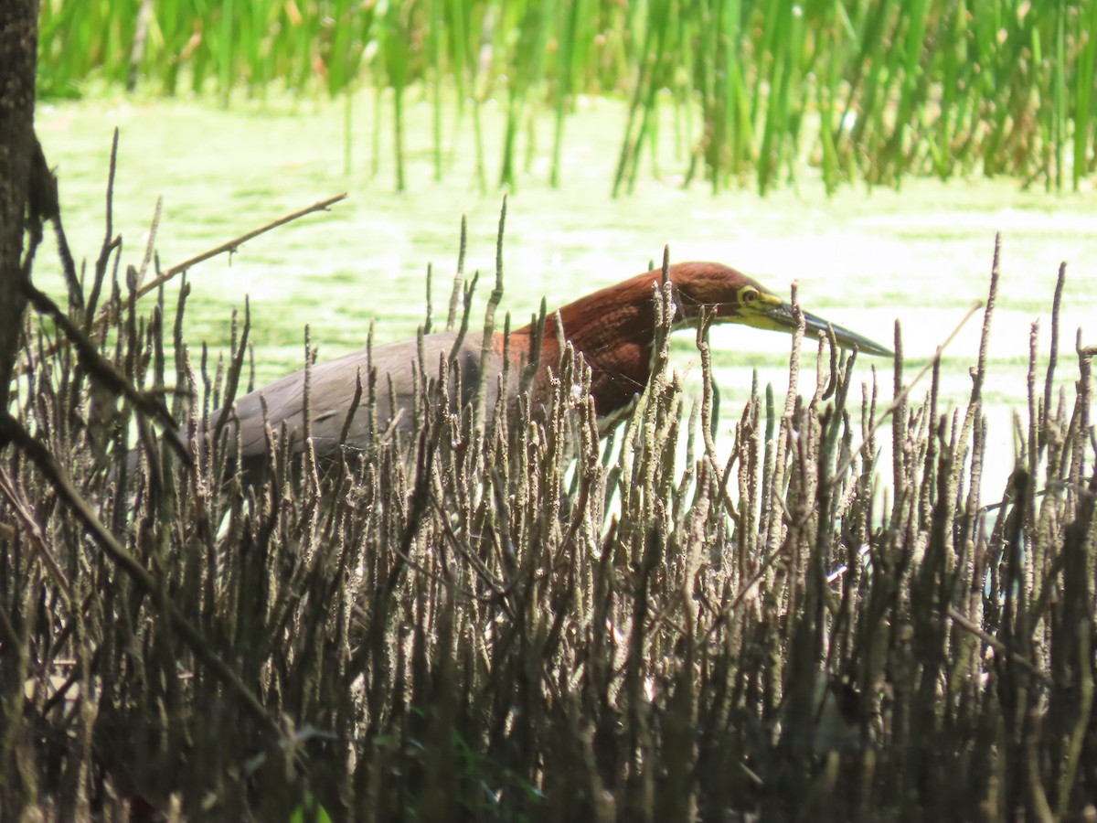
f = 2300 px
Can you tell how far the rufescent tiger-heron is from the camera in m? -> 1.53
the depth at the spot at pixel (843, 694) in m? -> 1.04
Checking: how far is the spot at pixel (777, 560) from my camera right now in m? -> 1.11
Depth of the spot at pixel (1041, 282) from the viewer in m? -> 2.01
Tell me if the spot at pixel (951, 264) is beyond 4 metres from the camera. Return a boolean. -> False
Estimate, in the real 3D scene, the distance from the rufescent tiger-heron at (585, 328) to the spot at pixel (1041, 282). Measure in m. -> 0.63
